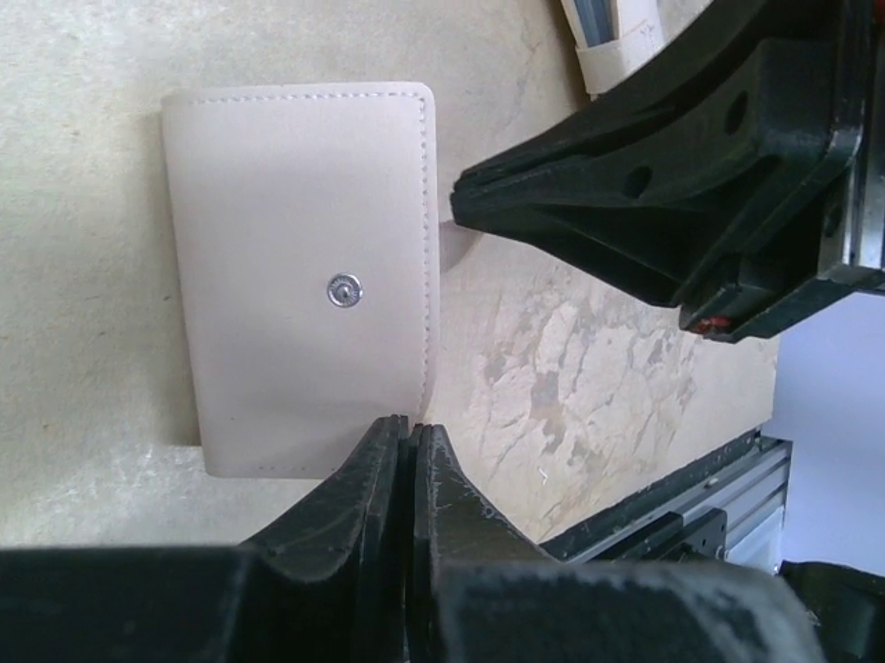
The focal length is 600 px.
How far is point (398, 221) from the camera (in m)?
0.154
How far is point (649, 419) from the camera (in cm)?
40.9
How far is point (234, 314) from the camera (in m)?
0.160
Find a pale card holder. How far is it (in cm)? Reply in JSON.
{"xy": [302, 169], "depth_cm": 15.3}
